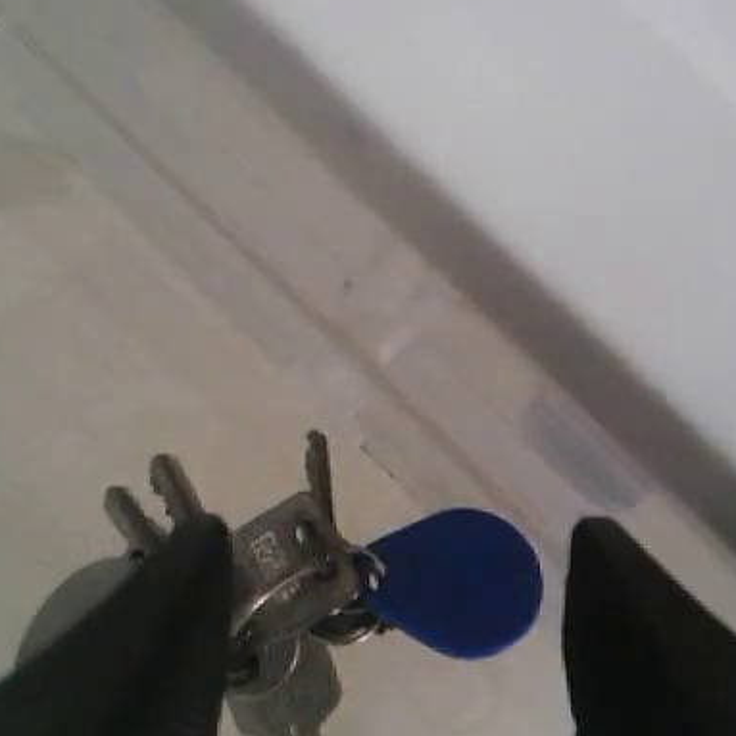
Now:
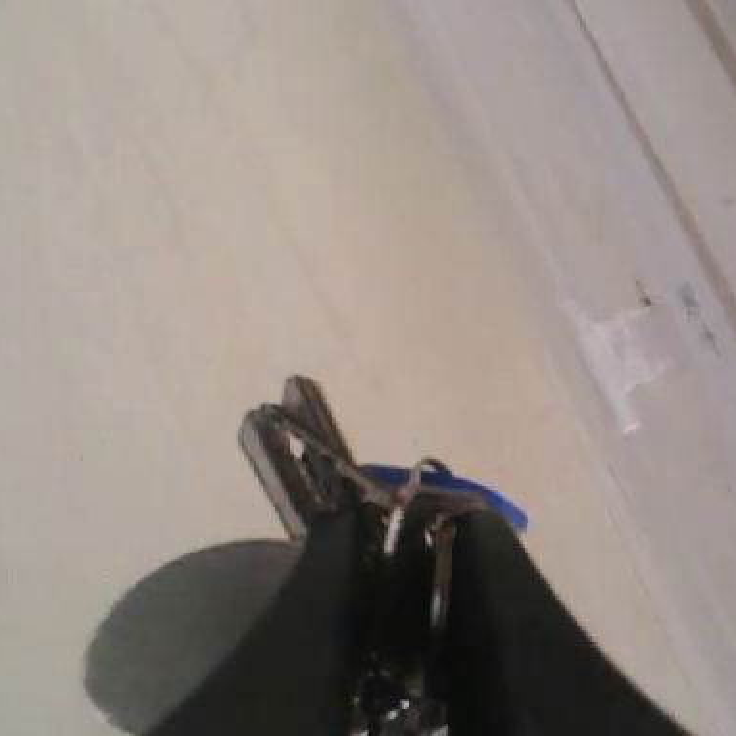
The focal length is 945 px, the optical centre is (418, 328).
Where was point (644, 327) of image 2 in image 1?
[406, 309]
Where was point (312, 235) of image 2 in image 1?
[31, 340]
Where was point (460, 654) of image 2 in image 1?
on the gripper
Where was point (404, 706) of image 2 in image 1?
moved
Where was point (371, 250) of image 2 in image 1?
[98, 333]
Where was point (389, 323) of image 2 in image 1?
[140, 402]
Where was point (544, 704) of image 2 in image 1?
on the gripper
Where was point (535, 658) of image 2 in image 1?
on the gripper
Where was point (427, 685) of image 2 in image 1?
moved
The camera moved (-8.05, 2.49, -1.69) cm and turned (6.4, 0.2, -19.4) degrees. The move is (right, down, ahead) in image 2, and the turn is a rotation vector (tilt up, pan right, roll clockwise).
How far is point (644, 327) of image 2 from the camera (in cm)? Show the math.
Match in image 1: (406, 309)
Lens distortion: small
With the camera's turn undone = (406, 309) rotated by (-6.4, -0.2, 19.4) degrees = (392, 409)
Disparity in x = 392 - 644 = -252 px
Pixels from centre = 392 - 418 = -26 px
Depth = (focal length * move right - pixels from centre * move ahead) / disparity = (945 * (-8.05) - (-26) * (-1.69)) / (-252) = (-7607.25 - 43.94) / (-252) = -7651.19 / (-252) = 30.4 cm
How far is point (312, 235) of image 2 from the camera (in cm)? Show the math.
Match in image 1: (31, 340)
Lens distortion: small
With the camera's turn undone = (31, 340) rotated by (-6.4, -0.2, 19.4) degrees = (28, 314)
Disparity in x = 28 - 312 = -284 px
Pixels from centre = 28 - 418 = -390 px
Depth = (focal length * move right - pixels from centre * move ahead) / disparity = (945 * (-8.05) - (-390) * (-1.69)) / (-284) = (-7607.25 - 659.1) / (-284) = -8266.35 / (-284) = 29.1 cm
